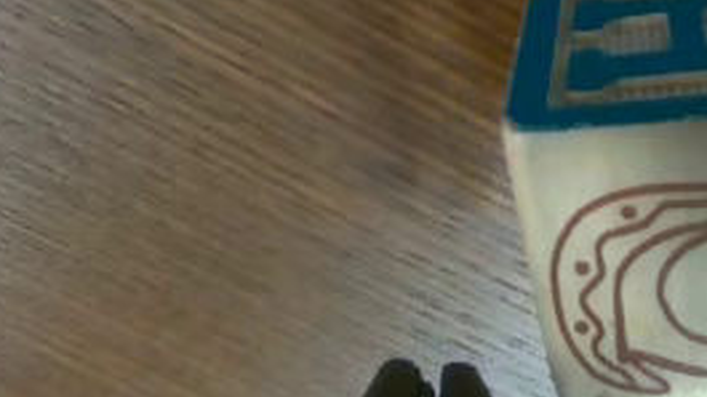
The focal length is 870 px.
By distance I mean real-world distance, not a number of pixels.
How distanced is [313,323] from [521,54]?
0.063m

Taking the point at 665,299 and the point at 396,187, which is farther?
the point at 396,187

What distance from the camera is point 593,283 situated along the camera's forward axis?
67 mm

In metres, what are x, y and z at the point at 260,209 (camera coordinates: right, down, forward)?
(-0.012, 0.001, 0.115)

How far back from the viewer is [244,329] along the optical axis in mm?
129

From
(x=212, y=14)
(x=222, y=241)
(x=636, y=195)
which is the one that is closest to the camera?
(x=636, y=195)

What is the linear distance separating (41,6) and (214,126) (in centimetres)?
2.5

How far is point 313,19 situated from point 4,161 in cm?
5.2

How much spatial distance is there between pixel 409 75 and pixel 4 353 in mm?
88

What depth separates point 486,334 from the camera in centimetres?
11.7

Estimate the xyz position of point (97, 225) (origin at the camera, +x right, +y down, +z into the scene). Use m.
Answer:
(-0.035, 0.003, 0.124)

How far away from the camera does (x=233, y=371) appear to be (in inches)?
5.32

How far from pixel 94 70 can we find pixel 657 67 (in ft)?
0.231

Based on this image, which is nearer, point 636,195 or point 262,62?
point 636,195

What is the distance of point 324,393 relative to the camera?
0.436 feet

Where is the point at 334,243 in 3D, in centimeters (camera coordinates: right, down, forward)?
(-0.2, 0.6, 11.5)

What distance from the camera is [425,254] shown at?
11.2 centimetres

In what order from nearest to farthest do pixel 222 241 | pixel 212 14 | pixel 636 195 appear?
pixel 636 195 → pixel 212 14 → pixel 222 241

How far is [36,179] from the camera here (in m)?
0.122

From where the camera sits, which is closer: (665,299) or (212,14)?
(665,299)

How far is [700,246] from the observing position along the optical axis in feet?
0.203

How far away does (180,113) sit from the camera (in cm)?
10.9
